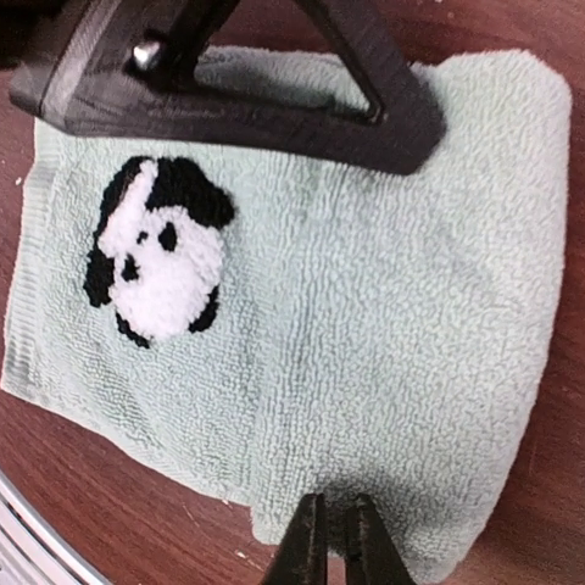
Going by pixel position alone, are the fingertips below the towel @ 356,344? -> yes
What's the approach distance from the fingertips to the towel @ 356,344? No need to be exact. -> 2 centimetres
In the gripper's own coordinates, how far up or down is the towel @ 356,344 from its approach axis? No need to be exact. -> up: 4 centimetres
